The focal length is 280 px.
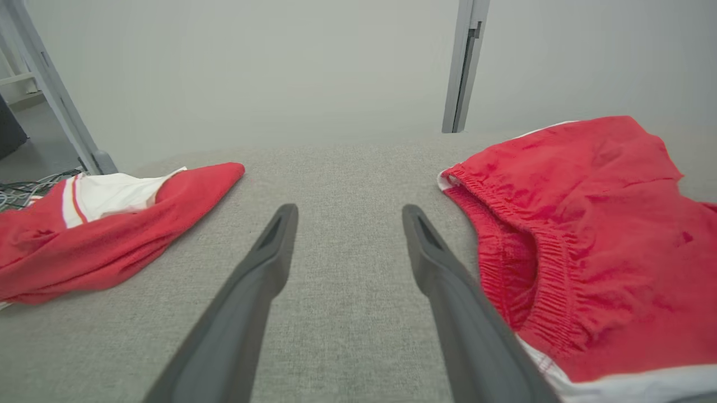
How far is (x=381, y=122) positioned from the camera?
0.72 m

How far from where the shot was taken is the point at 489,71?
0.66 m

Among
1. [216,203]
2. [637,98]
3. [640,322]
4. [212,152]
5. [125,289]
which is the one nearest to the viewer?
[640,322]

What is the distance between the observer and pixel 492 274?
7.48 inches

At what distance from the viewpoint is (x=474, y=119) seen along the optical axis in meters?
0.73

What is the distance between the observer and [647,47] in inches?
24.25

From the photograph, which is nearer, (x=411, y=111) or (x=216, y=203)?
(x=216, y=203)

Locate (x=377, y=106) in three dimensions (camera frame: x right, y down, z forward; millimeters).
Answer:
(51, -227, 696)

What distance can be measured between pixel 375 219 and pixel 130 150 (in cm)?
84.4

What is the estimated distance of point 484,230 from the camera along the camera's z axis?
216mm

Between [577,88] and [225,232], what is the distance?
0.86m

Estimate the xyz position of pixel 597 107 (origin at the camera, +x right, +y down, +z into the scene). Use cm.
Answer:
(64.0, -23.3, 70.3)

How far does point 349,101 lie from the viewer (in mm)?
689

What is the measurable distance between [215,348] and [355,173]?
0.28m

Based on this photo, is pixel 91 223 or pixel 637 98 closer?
pixel 91 223

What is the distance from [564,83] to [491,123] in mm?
194

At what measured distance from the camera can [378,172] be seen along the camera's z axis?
0.33 metres

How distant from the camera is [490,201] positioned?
23.0cm

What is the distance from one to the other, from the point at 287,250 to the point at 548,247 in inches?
6.16

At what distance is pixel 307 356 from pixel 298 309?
0.104 feet

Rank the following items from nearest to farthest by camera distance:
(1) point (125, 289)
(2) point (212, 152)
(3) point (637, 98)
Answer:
(1) point (125, 289) → (2) point (212, 152) → (3) point (637, 98)

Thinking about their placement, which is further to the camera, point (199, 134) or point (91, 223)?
point (199, 134)

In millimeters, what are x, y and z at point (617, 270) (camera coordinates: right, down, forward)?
(148, 43, 150)
